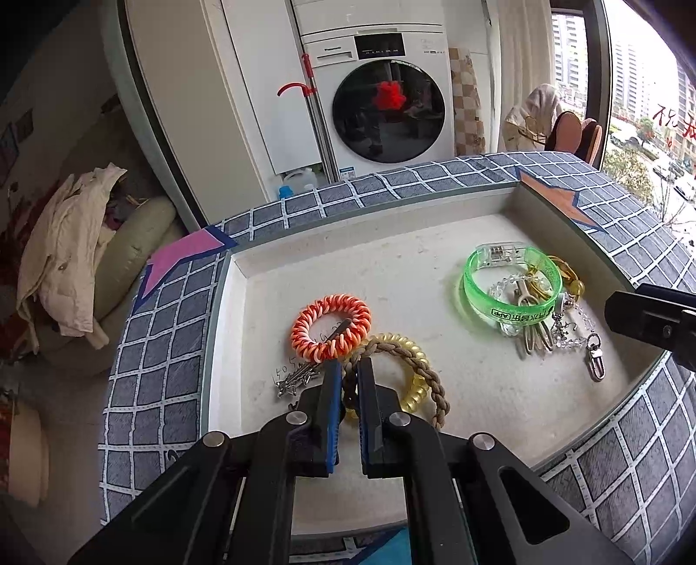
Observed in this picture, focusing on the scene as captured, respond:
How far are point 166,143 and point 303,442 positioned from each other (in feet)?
3.26

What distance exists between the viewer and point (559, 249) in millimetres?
183

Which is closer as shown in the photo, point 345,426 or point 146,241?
point 345,426

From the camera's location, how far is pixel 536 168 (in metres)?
0.29

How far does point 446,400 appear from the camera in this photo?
0.415ft

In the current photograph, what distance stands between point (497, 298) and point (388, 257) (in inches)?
3.63

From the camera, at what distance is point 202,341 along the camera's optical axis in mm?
198

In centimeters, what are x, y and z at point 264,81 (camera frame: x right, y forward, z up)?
(-34.6, 77.0, 86.0)

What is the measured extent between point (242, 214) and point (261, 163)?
2.258 ft

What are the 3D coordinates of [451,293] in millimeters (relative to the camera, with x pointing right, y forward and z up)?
(71, 181, 3)

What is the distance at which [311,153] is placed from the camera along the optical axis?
1059mm

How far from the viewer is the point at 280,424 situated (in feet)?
0.25

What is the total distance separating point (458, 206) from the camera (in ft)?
0.73

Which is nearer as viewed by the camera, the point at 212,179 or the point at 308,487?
the point at 308,487

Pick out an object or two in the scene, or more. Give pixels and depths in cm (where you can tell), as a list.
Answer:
- green bangle [479,299]
- yellow spiral band [413,347]
- orange-and-white spiral band [304,324]
- pink star [182,257]: 29.7 cm
- shallow white tray [391,261]: 21.2 cm
- brown braided band [428,371]

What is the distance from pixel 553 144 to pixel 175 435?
1.08 m

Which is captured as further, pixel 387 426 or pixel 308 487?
pixel 308 487

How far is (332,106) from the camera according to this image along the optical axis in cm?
87.9
